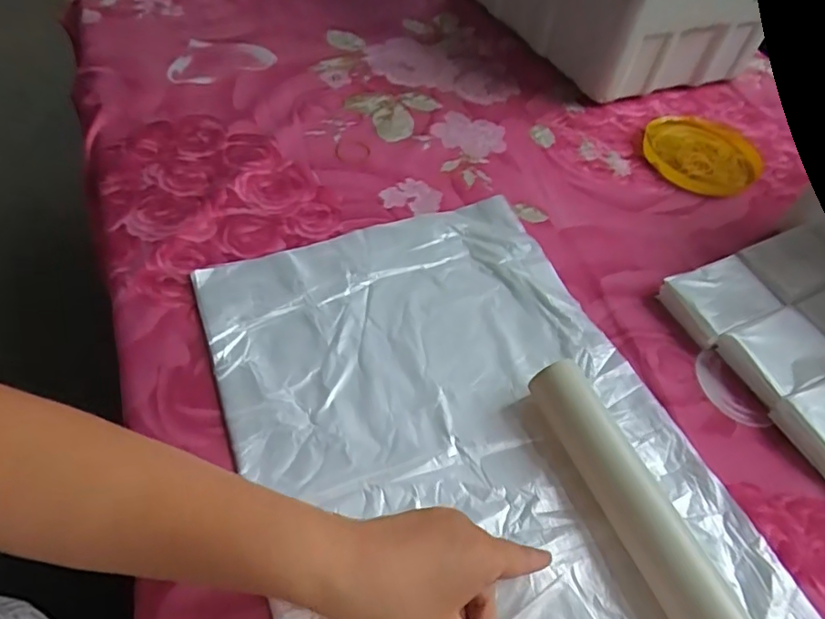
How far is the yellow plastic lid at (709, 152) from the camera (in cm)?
66.6
